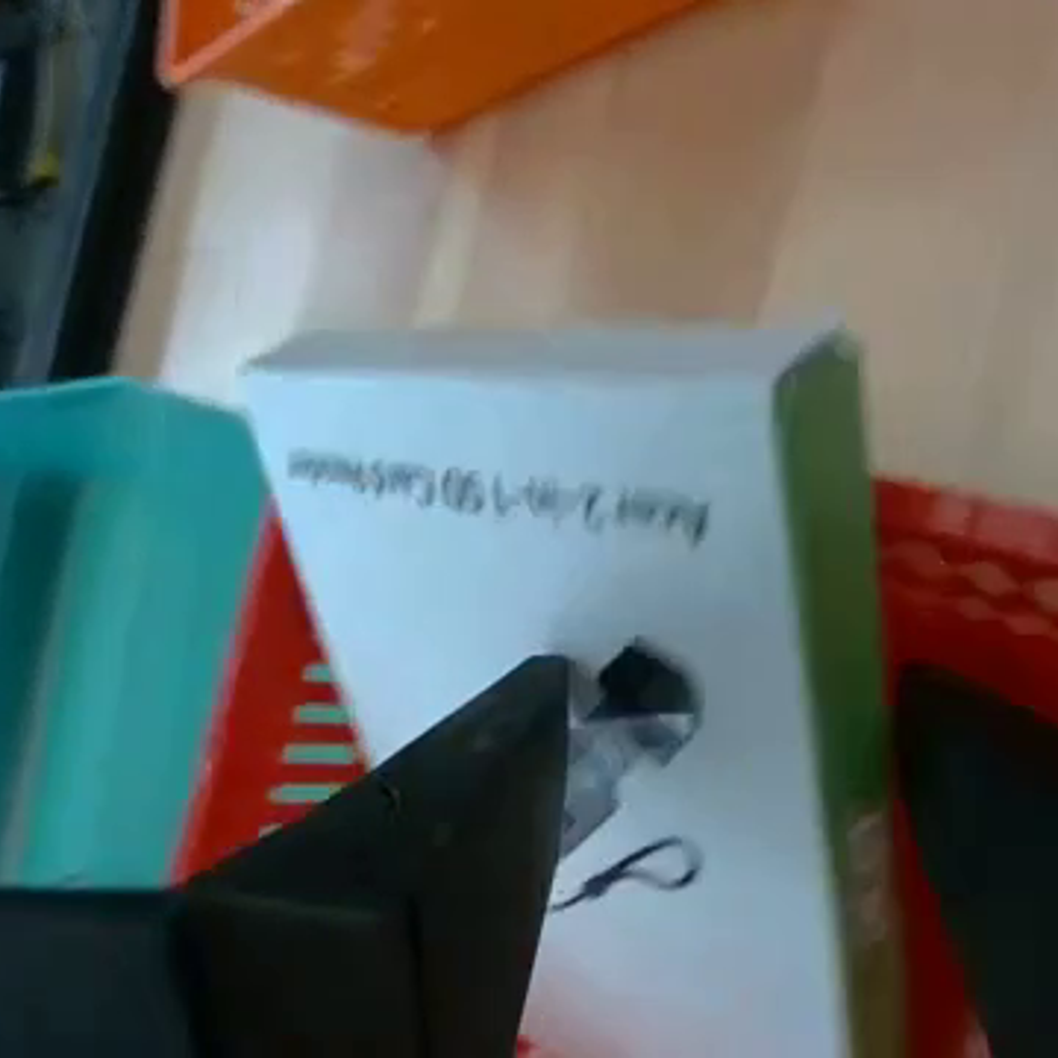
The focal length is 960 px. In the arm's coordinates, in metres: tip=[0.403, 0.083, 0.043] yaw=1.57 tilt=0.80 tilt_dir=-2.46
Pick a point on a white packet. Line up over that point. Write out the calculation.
White packet: pixel (551, 589)
Where the gripper would land: (707, 705)
Error right in the picture ~ -0.010 m
Error up in the picture ~ 0.012 m
Picture right, in the arm's axes = (cos(yaw), sin(yaw)) = (cos(1.57), sin(1.57)) = (0.001, 1.000)
Picture up, in the arm's axes = (-sin(yaw), cos(yaw)) = (-1.000, 0.001)
Move = error right * picture right + error up * picture up = -0.010 * (0.001, 1.000) + 0.012 * (-1.000, 0.001) = (-0.012, -0.010) m
Goal = tip + move = (0.403, 0.083) + (-0.012, -0.010) = (0.391, 0.073) m
Distance to move = sqrt((-0.012)**2 + (-0.010)**2) = 0.016 m
Lined up before the move (within 0.02 m)? 0.016 < 0.02, so yes
